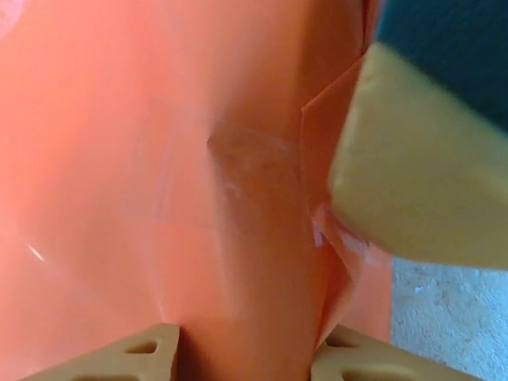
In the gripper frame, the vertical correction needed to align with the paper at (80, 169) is 0.021 m up.
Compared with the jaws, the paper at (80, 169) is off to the left.
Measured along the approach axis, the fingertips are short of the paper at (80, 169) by 0.040 m.
